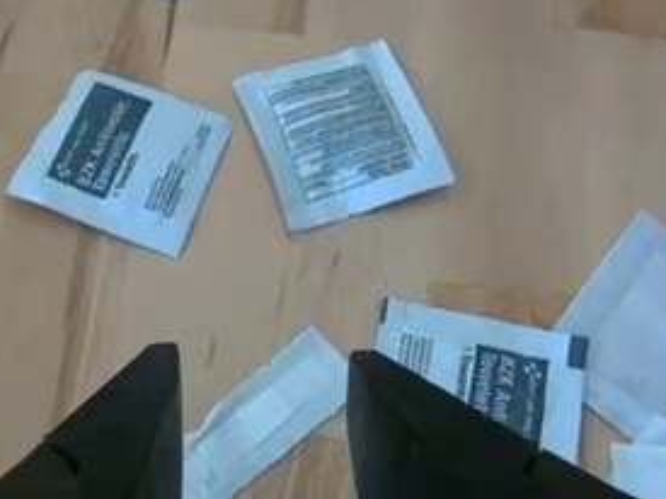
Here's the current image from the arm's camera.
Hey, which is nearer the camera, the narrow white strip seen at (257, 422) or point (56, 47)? the narrow white strip seen at (257, 422)
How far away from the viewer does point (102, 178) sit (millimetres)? about 232 mm
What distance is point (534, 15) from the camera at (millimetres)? about 269 mm
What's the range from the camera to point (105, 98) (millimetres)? about 241 mm
